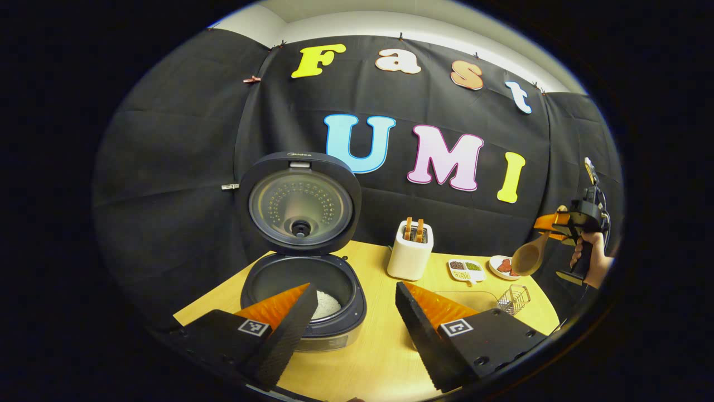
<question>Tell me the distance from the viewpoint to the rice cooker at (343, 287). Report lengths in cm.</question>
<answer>About 33.7 cm from the camera.</answer>
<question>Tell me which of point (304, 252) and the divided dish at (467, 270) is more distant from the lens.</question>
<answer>It's the divided dish at (467, 270).</answer>
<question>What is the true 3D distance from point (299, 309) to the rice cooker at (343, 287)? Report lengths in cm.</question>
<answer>Close to 26.6 cm.</answer>
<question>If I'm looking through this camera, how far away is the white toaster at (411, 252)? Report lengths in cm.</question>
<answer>The camera is 49.6 cm from the white toaster at (411, 252).</answer>
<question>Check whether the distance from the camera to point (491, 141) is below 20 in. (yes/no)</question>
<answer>No.</answer>
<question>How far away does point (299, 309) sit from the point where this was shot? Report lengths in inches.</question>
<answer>Approximately 3.8 in.</answer>
